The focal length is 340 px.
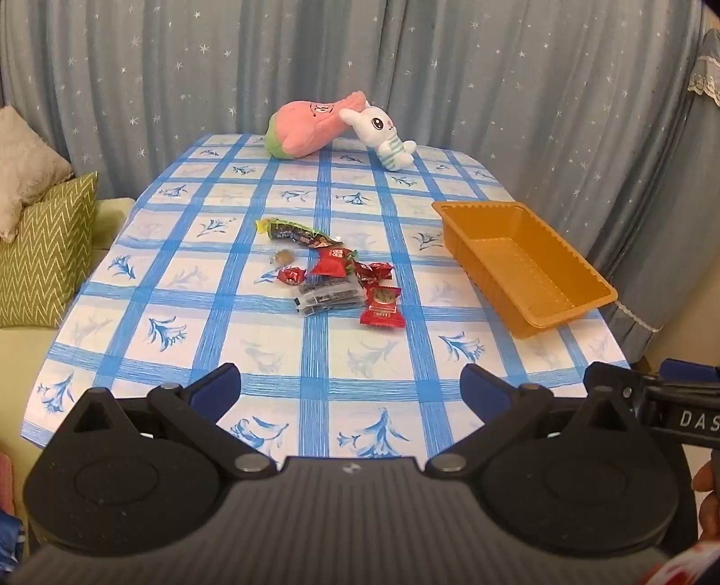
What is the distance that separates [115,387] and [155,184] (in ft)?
1.56

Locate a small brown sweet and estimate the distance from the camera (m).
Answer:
[284, 258], 0.459 m

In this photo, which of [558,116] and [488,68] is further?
[558,116]

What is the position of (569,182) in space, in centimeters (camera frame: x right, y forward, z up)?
(85.6, 107.2, 39.9)

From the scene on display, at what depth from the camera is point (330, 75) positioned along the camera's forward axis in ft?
2.78

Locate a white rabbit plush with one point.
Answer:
[383, 131]

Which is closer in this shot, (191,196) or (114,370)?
(114,370)

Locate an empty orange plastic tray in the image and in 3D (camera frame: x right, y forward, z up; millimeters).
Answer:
(522,266), at (298, 530, 33)

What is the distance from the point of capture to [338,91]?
809 mm

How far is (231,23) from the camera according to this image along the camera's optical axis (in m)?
0.67

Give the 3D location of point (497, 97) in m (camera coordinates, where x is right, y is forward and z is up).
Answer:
(0.464, 0.870, 0.592)

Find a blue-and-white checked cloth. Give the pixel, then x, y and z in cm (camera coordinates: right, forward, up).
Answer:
[315, 360], at (-3.8, 35.2, -8.1)

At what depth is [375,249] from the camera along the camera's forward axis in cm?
51.3

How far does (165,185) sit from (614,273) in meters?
1.74

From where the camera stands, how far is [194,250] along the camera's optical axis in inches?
18.28

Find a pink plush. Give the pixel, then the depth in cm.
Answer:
(311, 131), 66.9 cm

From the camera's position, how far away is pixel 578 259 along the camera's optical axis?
1.491 ft

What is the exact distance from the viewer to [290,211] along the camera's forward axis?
56.4 centimetres

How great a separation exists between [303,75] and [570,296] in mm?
904

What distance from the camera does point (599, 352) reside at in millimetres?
392

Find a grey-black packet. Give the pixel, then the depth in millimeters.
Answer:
[326, 297], 395 millimeters

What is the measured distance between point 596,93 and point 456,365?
1180 mm

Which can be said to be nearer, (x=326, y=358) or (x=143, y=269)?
(x=326, y=358)
